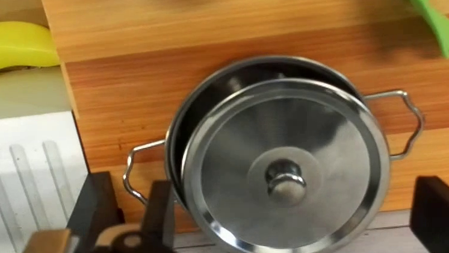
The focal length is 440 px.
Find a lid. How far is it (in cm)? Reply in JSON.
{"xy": [285, 173], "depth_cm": 19.8}
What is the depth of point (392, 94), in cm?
22.5
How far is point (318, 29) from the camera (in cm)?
21.3
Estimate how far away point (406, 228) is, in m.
0.24
